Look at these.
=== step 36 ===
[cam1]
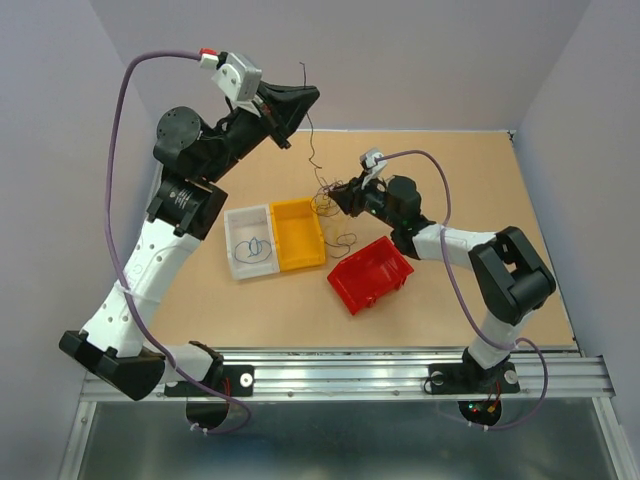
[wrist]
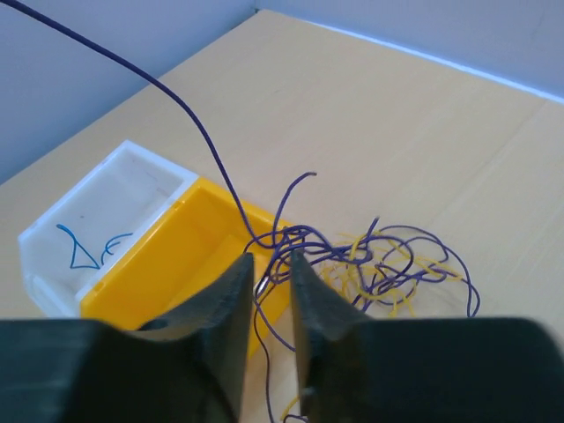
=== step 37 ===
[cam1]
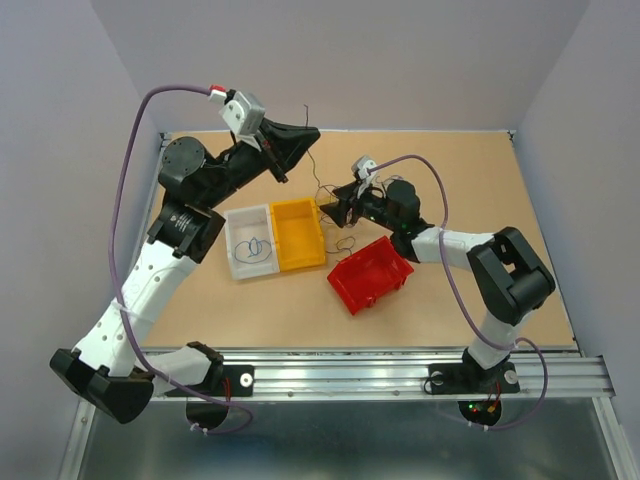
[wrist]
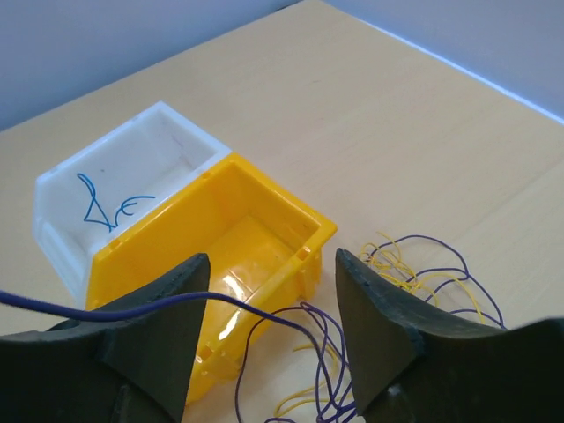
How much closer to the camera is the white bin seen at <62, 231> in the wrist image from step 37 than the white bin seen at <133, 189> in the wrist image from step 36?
0.054 metres
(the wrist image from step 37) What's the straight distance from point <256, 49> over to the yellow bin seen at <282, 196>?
approximately 0.377 metres
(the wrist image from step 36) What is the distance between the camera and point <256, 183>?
approximately 0.402 metres
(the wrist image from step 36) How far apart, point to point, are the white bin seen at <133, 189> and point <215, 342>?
approximately 0.334 metres
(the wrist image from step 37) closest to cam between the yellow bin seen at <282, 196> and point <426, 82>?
the yellow bin seen at <282, 196>
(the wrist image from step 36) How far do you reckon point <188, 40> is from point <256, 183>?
approximately 0.396 metres
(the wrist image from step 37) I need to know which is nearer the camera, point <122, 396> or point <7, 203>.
point <122, 396>
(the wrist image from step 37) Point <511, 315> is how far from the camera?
approximately 0.276 metres
